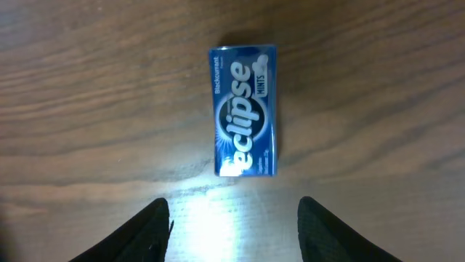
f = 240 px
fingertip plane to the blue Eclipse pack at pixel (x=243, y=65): 63mm
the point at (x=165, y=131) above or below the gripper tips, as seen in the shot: above
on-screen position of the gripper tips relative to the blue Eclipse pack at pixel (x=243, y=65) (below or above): below
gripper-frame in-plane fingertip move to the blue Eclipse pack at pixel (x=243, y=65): right 7mm; up 49mm
